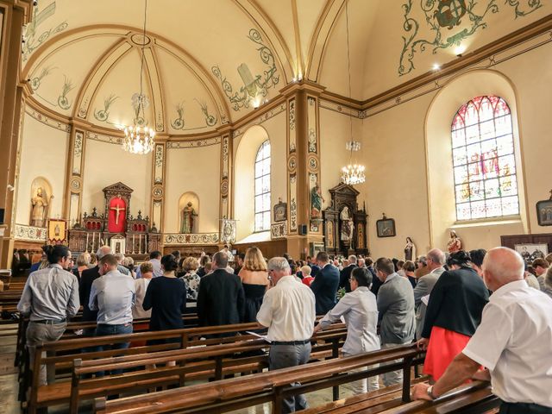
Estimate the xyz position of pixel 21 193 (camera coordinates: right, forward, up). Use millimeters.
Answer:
(-9681, 15547, 510)

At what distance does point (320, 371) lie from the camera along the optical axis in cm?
257

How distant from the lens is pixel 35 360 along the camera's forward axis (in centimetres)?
319

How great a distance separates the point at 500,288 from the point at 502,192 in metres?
12.4

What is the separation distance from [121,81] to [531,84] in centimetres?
1624

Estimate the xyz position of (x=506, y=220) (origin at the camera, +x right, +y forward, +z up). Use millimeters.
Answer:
(6964, 12312, -404)

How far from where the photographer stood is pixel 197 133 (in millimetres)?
19969

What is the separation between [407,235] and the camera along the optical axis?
14.3 meters

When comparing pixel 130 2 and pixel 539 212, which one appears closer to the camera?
pixel 539 212

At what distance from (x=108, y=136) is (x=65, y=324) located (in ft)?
53.5

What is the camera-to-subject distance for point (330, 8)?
14.2 m

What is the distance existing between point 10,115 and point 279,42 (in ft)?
31.7

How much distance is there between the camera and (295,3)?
46.0 feet

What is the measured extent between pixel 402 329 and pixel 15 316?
6.66 meters

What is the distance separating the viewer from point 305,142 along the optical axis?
1467 centimetres

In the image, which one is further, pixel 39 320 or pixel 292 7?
pixel 292 7

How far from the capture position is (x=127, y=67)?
18.5 metres

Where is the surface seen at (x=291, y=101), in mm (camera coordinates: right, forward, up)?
(567, 15312, 3966)

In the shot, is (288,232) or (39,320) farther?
(288,232)

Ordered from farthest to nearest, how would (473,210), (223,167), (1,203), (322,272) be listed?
(223,167) > (473,210) > (1,203) > (322,272)

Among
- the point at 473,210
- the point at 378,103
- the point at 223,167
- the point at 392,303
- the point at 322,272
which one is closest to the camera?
the point at 392,303

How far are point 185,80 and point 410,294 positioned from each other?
17.6 metres

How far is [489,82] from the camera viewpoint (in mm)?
12750
